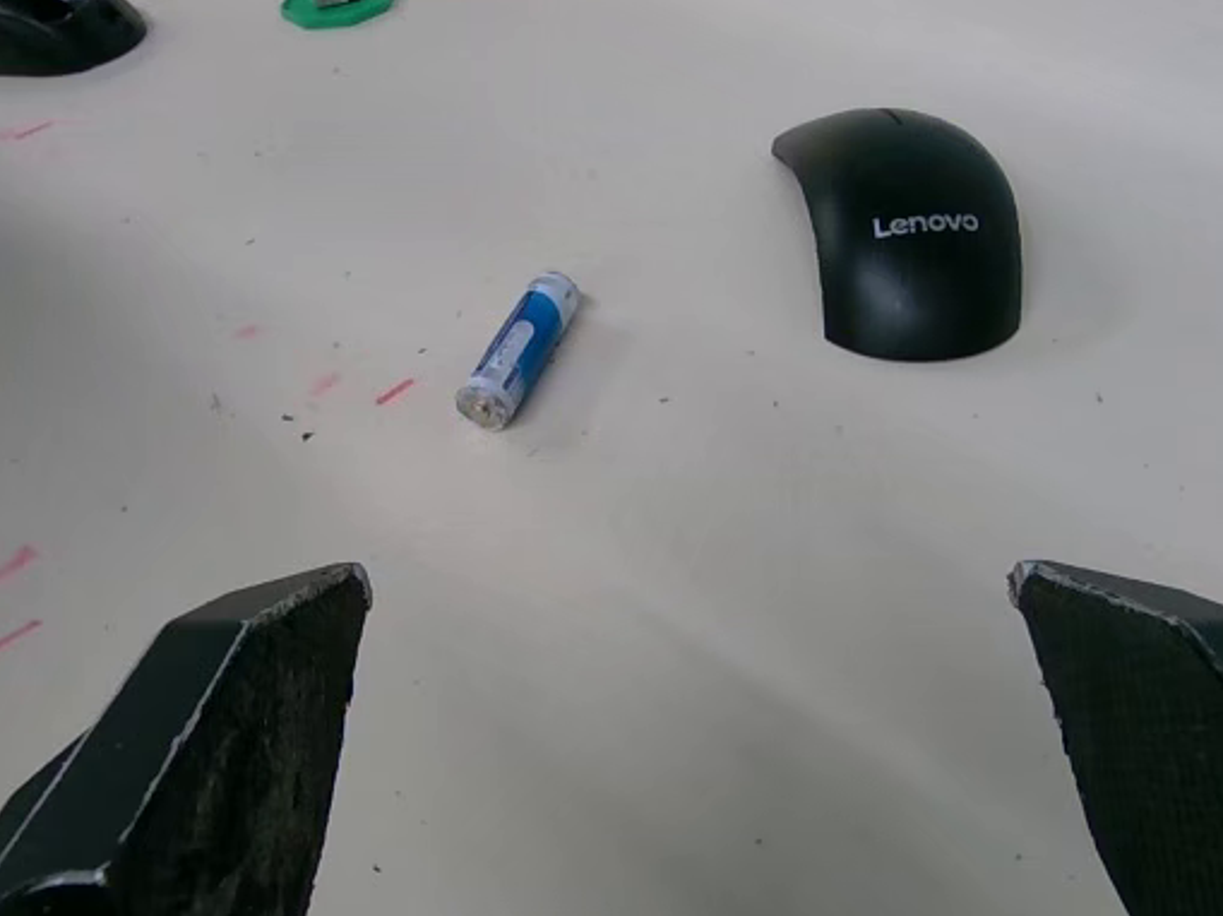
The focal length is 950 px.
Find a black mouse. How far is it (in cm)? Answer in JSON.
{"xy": [914, 210], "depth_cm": 23.2}
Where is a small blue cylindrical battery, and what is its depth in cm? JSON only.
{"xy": [508, 373], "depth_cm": 22.2}
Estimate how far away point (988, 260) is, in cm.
22.8
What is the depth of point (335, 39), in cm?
38.2
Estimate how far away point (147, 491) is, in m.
0.220
